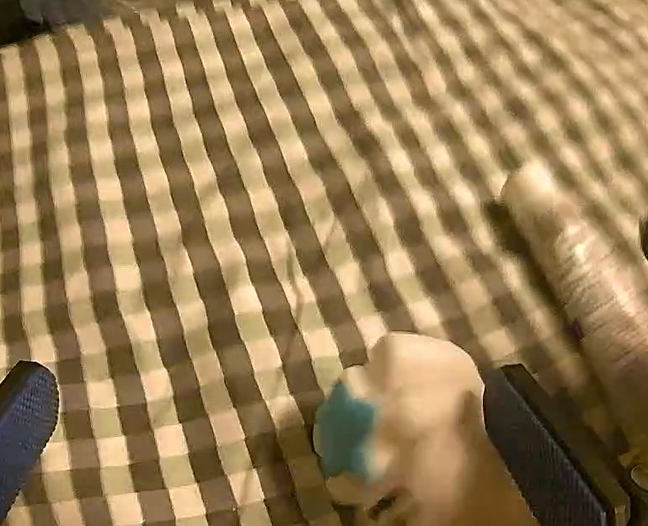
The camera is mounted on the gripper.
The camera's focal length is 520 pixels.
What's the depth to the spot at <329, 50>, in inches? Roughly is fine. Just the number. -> 9
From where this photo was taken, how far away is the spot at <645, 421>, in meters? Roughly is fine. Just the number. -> 0.14
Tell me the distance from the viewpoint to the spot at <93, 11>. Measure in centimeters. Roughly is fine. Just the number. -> 113
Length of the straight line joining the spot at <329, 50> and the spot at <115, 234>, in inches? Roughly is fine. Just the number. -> 5
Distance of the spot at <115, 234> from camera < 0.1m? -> no
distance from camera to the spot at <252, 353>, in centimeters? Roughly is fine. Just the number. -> 16
